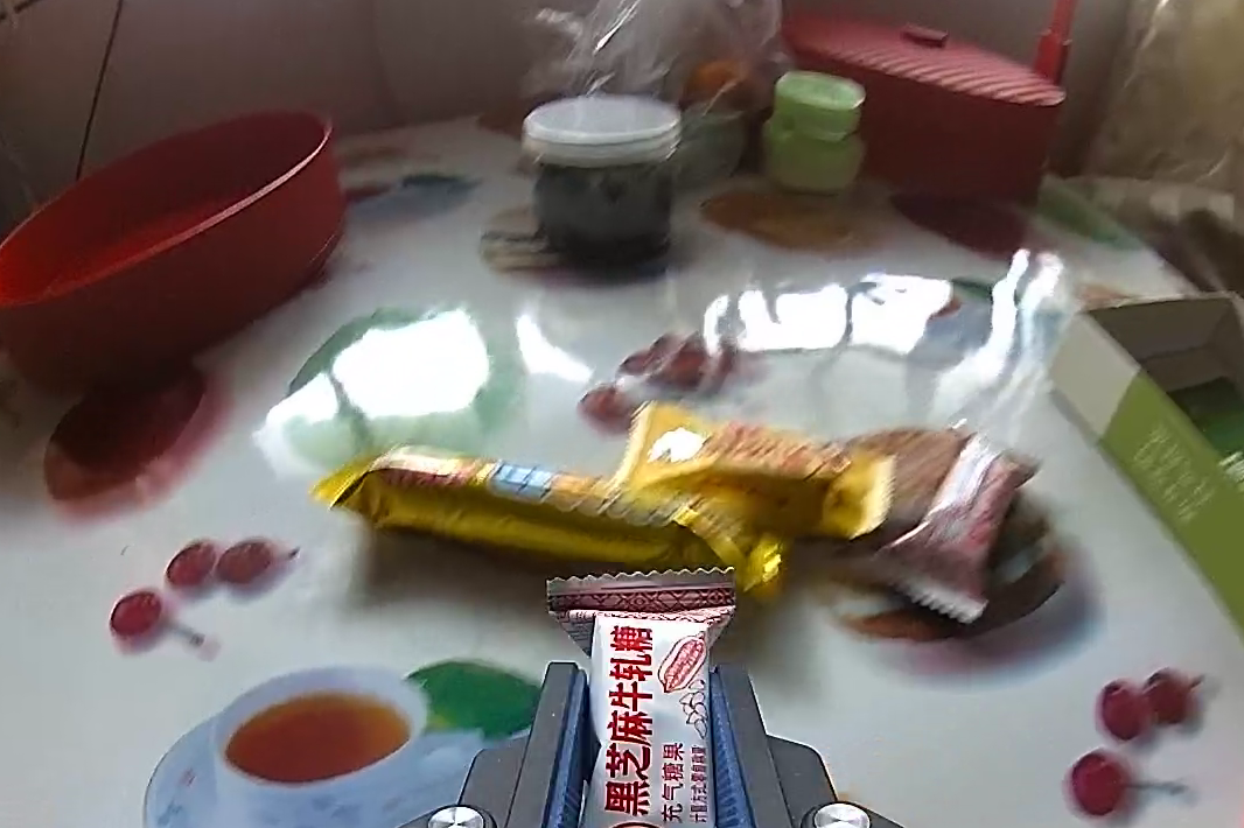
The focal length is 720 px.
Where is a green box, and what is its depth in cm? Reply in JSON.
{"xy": [1190, 341], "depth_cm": 27.5}
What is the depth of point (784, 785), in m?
0.086
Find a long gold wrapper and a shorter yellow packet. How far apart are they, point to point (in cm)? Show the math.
Long gold wrapper: at (549, 514), depth ≈ 18.9 cm
Shorter yellow packet: at (802, 488), depth ≈ 20.0 cm
Difference across the image ≈ 7.1 cm
Depth difference = 20.0 − 18.9 = 1.1 cm
Distance = √(difference across the image² + depth difference²) = √(7.1² + 1.1²) = 7.2 cm
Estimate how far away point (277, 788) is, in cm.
15.4
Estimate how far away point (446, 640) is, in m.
0.184
